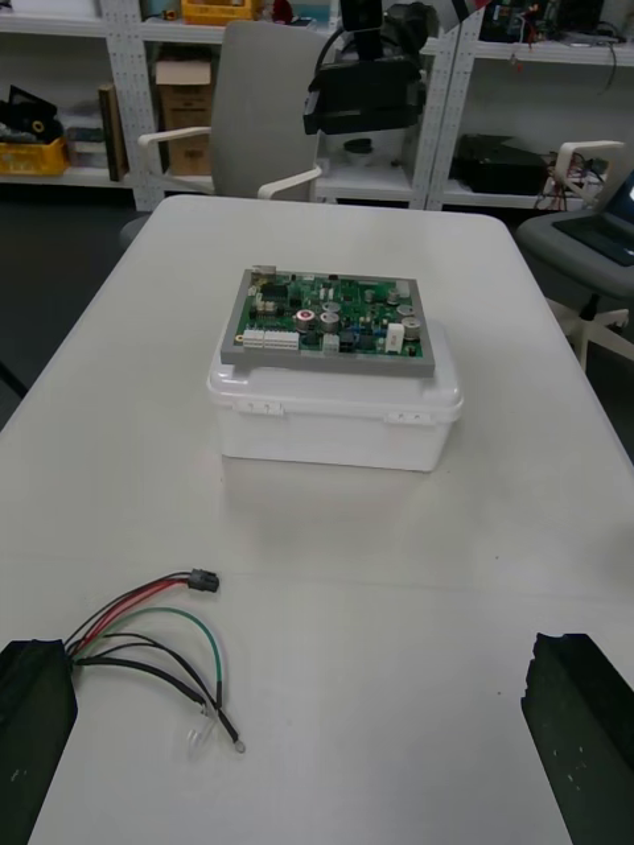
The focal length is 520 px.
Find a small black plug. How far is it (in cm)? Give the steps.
Position in the image: (197, 578)
Edges: (188, 578), (218, 582)
Size in the image = sqrt((218 - 188)**2 + (582 - 578)**2) = 30 px
True size ~ 2.6 cm
Depth = focal length * true size / size in the image = 520 * 2.6 / 30 = 45.1 cm
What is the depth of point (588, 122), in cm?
258.6
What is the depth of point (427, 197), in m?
2.613
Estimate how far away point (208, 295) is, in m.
0.824
